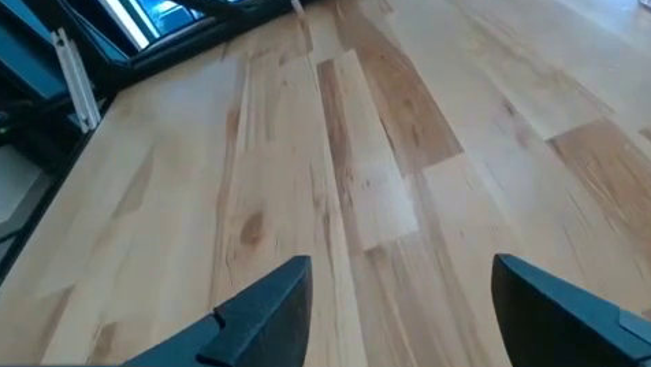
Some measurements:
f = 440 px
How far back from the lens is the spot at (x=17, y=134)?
approx. 0.754 m
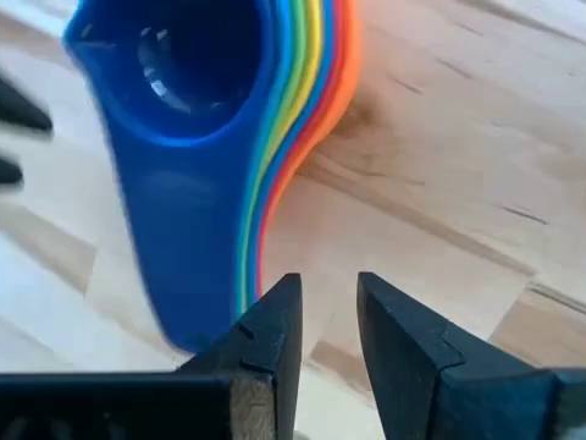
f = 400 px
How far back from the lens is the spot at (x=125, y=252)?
approx. 0.213 m
